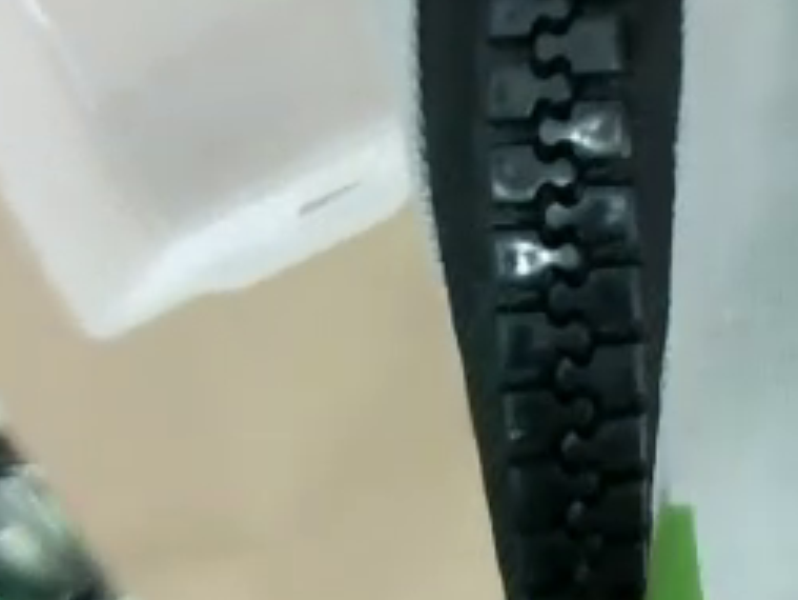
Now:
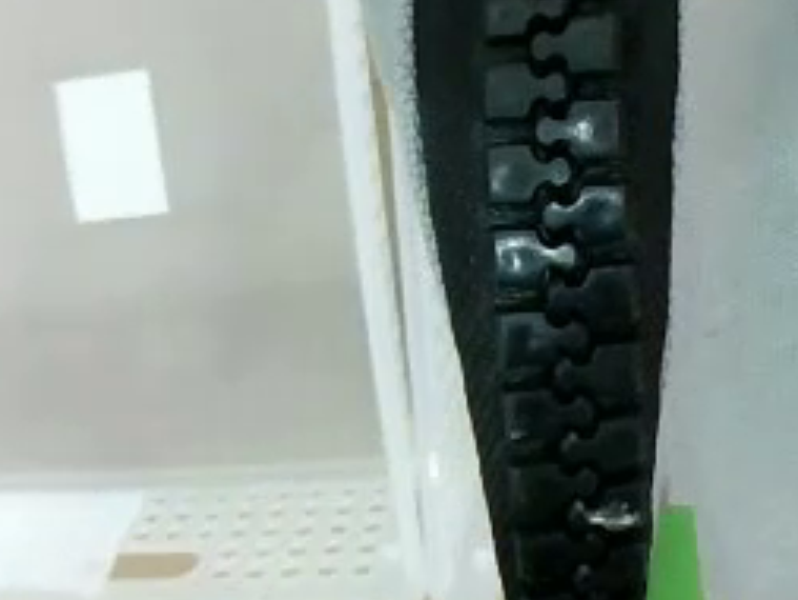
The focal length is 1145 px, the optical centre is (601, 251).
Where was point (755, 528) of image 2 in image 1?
out of view
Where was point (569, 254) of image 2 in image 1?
moved
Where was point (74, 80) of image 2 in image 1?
out of view
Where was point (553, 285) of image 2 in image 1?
moved
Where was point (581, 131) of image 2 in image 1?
moved
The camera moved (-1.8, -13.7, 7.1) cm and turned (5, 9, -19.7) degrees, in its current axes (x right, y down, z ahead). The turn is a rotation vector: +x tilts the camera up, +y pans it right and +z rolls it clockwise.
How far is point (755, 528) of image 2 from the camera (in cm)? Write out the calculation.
Same point in image 1: out of view, so can't triangulate
Estimated depth: about 16.8 cm
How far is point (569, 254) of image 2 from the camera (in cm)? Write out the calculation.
Same point in image 1: it moved, so can't triangulate
Estimated depth: about 10.1 cm
